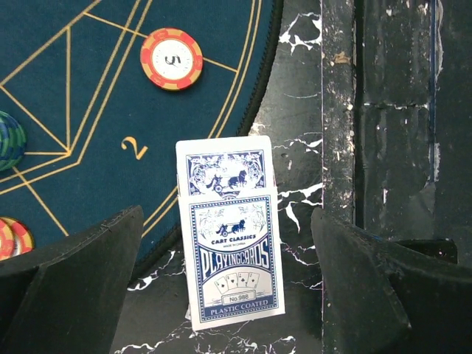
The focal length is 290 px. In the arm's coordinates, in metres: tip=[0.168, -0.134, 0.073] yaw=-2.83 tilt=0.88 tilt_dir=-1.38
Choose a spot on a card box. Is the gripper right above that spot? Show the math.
Card box: at (230, 243)
Where the gripper would land: (218, 207)
Error right in the image ~ 0.008 m
Error up in the image ~ -0.024 m
Image right, in the arm's axes = (cos(yaw), sin(yaw)) = (cos(-2.83), sin(-2.83)) = (-0.952, -0.307)
Image up, in the arm's axes = (-sin(yaw), cos(yaw)) = (0.307, -0.952)
Move = error right * image right + error up * image up = 0.008 * (-0.952, -0.307) + (-0.024) * (0.307, -0.952) = (-0.015, 0.020) m
Goal = tip + move = (0.168, -0.134) + (-0.015, 0.020) = (0.153, -0.114) m
Distance to move = sqrt((-0.015)**2 + 0.020**2) = 0.025 m
Lined up (within 0.02 m)? 0.025 >= 0.02, so no
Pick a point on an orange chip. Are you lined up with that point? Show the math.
Orange chip: at (172, 58)
Where the gripper would land: (218, 207)
Error right in the image ~ -0.032 m
Error up in the image ~ 0.097 m
Image right, in the arm's axes = (cos(yaw), sin(yaw)) = (cos(-2.83), sin(-2.83)) = (-0.952, -0.307)
Image up, in the arm's axes = (-sin(yaw), cos(yaw)) = (0.307, -0.952)
Move = error right * image right + error up * image up = -0.032 * (-0.952, -0.307) + 0.097 * (0.307, -0.952) = (0.060, -0.083) m
Goal = tip + move = (0.168, -0.134) + (0.060, -0.083) = (0.228, -0.217) m
Distance to move = sqrt(0.060**2 + (-0.083)**2) = 0.102 m
Lined up (within 0.02 m)? 0.102 >= 0.02, so no
